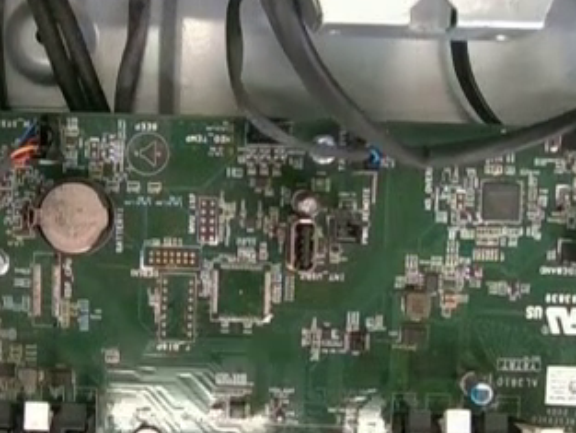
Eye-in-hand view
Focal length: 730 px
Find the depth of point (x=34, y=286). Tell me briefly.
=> Its depth is about 208 millimetres.
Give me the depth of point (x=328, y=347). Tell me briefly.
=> Roughly 216 millimetres.
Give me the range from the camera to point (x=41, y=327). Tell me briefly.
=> 208 millimetres.
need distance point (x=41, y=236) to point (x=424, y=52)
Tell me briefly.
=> roughly 126 millimetres
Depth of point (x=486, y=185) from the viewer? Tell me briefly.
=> 217 millimetres, roughly.
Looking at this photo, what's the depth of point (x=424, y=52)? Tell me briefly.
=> 227 millimetres from the camera.
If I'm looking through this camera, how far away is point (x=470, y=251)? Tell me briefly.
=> It's about 218 millimetres away.
